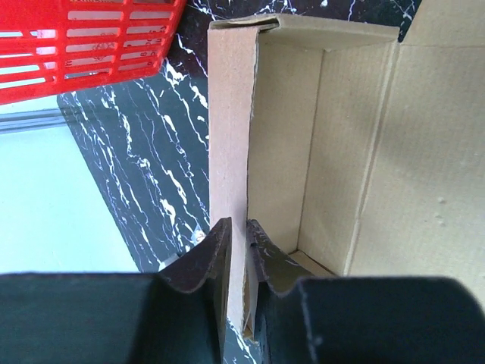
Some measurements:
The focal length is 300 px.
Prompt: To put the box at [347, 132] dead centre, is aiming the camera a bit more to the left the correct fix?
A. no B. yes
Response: A

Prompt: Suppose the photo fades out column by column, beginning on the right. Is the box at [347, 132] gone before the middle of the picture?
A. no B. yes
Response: B

